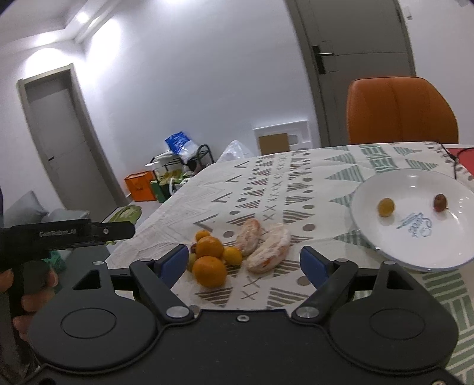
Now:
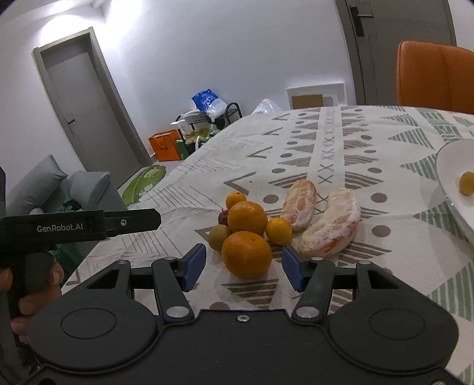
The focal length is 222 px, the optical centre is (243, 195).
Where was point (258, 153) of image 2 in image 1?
[220, 199]
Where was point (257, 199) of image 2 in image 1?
[218, 235]
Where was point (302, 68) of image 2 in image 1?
[268, 109]
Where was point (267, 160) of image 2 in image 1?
[226, 204]
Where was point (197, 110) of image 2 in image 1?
[170, 152]
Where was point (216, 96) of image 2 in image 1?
[188, 139]
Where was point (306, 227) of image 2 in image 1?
[252, 252]
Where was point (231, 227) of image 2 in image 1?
[198, 254]
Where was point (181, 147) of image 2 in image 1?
[156, 187]
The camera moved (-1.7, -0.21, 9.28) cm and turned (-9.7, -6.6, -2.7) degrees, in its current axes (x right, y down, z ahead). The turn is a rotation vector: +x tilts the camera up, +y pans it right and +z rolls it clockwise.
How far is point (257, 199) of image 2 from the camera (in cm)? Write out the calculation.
Match in image 1: (218, 235)
Lens distortion: small
Without the rotation = (218, 235) rotated by (9.7, 6.6, 2.7) degrees = (243, 196)
Parallax in x = 243 - 257 = -14 px
Pixels from centre = 243 - 243 = 0 px
Depth = (focal length × move right - pixels from centre × move ahead) / parallax = (222 × (-1.7) - 0 × 9.28) / (-14) = (-377.4 - 0) / (-14) = -377.4 / (-14) = 27.0 cm
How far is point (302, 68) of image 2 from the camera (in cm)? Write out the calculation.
Match in image 1: (268, 109)
Lens distortion: too large to triangulate
Depth ≈ 140.5 cm
